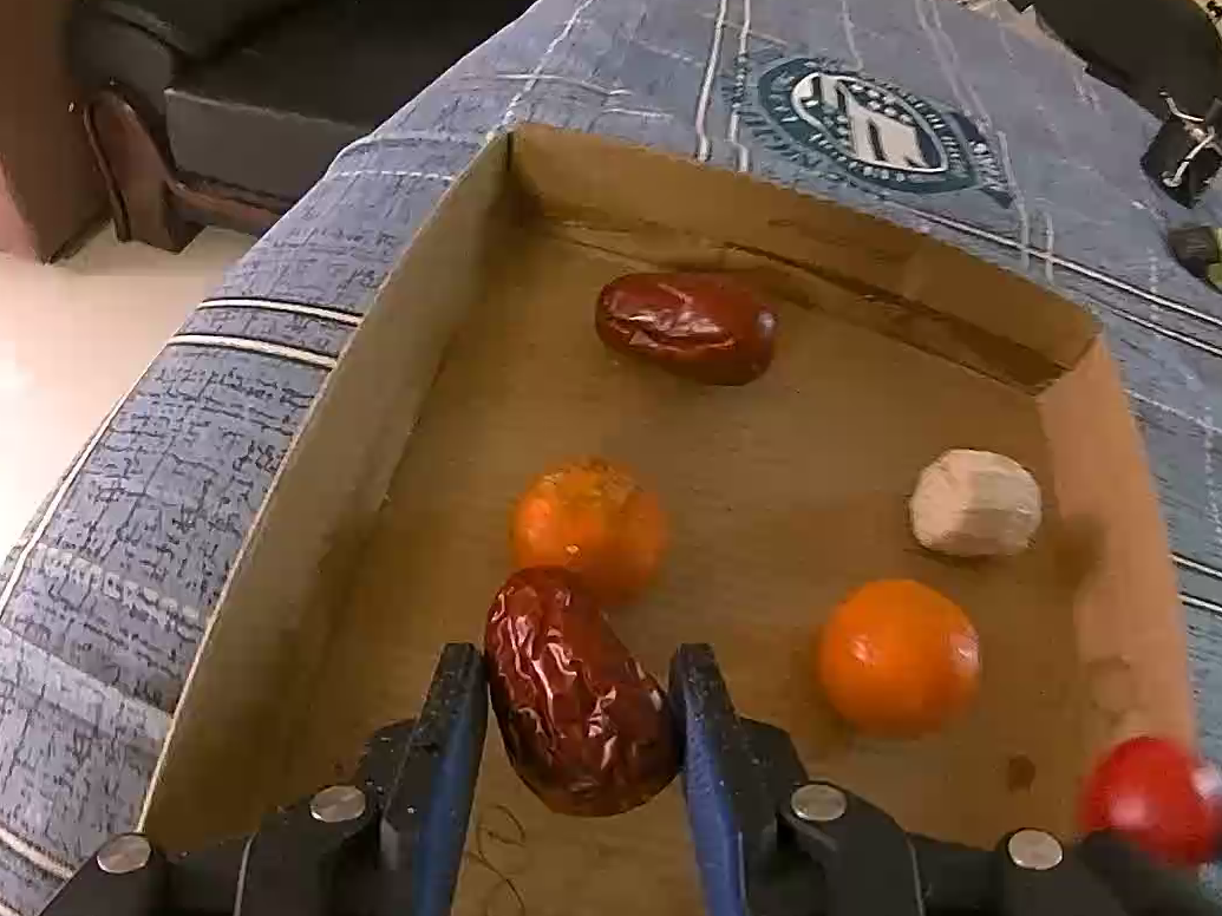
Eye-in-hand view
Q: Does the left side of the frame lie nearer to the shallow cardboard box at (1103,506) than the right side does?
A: No
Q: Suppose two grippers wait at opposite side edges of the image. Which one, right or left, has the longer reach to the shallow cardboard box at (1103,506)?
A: Left
